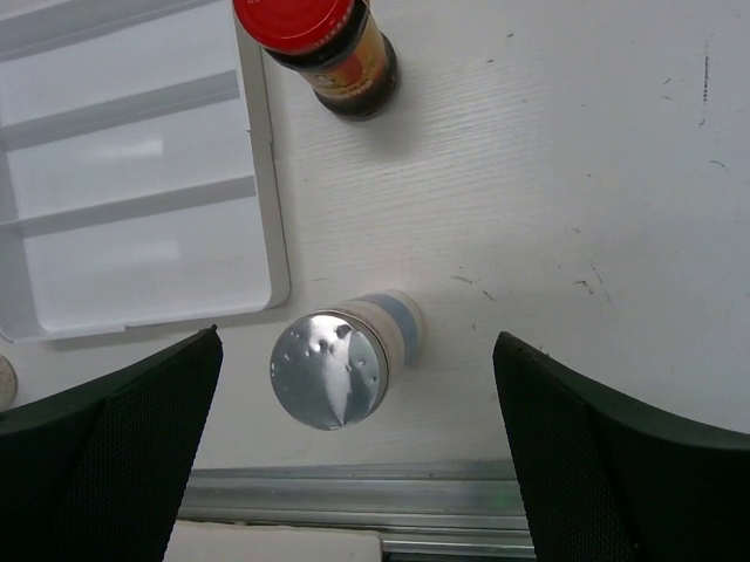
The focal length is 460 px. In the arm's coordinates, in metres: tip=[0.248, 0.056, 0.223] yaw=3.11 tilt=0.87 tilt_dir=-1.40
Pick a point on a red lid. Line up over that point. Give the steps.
Red lid: pixel (287, 26)
Going straight down, the gripper lands at: (431, 297)
Error right in the picture ≈ -0.059 m
Error up in the picture ≈ 0.144 m
Picture right, in the arm's axes = (cos(yaw), sin(yaw)) = (cos(3.11), sin(3.11)) = (-1.000, 0.032)
Picture up, in the arm's axes = (-sin(yaw), cos(yaw)) = (-0.032, -1.000)
Move = error right * picture right + error up * picture up = -0.059 * (-1.000, 0.032) + 0.144 * (-0.032, -1.000) = (0.054, -0.146) m
Target = tip + move = (0.248, 0.056) + (0.054, -0.146) = (0.302, -0.090) m
Distance to move = sqrt(0.054^2 + (-0.146)^2) = 0.156 m
Lined up before moving (within 0.02 m)? 0.156 >= 0.02, so no
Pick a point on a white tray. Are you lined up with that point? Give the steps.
White tray: pixel (142, 219)
Going straight down, the gripper lands at: (431, 297)
Error right in the picture ≈ -0.255 m
Error up in the picture ≈ 0.064 m
Picture right, in the arm's axes = (cos(yaw), sin(yaw)) = (cos(3.11), sin(3.11)) = (-1.000, 0.032)
Picture up, in the arm's axes = (-sin(yaw), cos(yaw)) = (-0.032, -1.000)
Move = error right * picture right + error up * picture up = -0.255 * (-1.000, 0.032) + 0.064 * (-0.032, -1.000) = (0.253, -0.072) m
Target = tip + move = (0.248, 0.056) + (0.253, -0.072) = (0.501, -0.016) m
Distance to move = sqrt(0.253^2 + (-0.072)^2) = 0.263 m
Lined up (within 0.02 m)? 0.263 >= 0.02, so no
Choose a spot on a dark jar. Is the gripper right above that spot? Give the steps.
Dark jar: pixel (332, 41)
Going straight down, the gripper lands at: (431, 297)
Error right in the picture ≈ -0.038 m
Error up in the picture ≈ 0.140 m
Picture right, in the arm's axes = (cos(yaw), sin(yaw)) = (cos(3.11), sin(3.11)) = (-1.000, 0.032)
Picture up, in the arm's axes = (-sin(yaw), cos(yaw)) = (-0.032, -1.000)
Move = error right * picture right + error up * picture up = -0.038 * (-1.000, 0.032) + 0.140 * (-0.032, -1.000) = (0.034, -0.141) m
Target = tip + move = (0.248, 0.056) + (0.034, -0.141) = (0.282, -0.085) m
Distance to move = sqrt(0.034^2 + (-0.141)^2) = 0.145 m
Lined up (within 0.02 m)? 0.145 >= 0.02, so no
